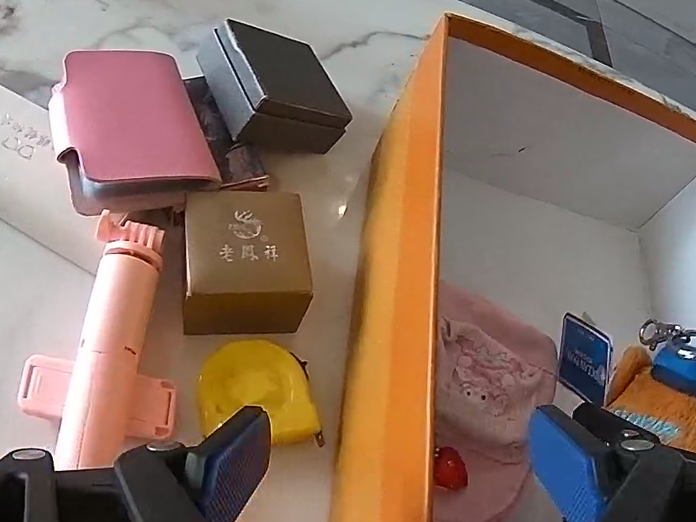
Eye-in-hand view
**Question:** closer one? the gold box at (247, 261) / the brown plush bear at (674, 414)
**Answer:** The brown plush bear, by the look of it.

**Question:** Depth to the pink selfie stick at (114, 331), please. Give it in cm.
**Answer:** Around 23.1 centimetres.

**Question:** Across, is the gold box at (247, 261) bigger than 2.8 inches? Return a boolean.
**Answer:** False

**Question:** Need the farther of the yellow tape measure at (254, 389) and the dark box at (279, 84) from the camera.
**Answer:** The dark box, I'd say.

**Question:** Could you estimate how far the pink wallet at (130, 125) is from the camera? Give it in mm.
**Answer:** Approximately 273 millimetres.

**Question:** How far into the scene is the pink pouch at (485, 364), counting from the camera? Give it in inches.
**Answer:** Roughly 11.1 inches.

